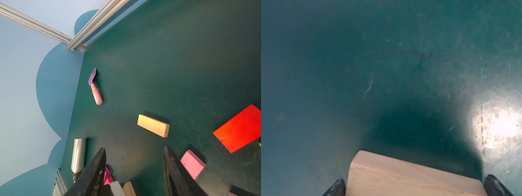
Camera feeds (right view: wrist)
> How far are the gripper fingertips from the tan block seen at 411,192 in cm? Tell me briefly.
That's about 1.3 centimeters.
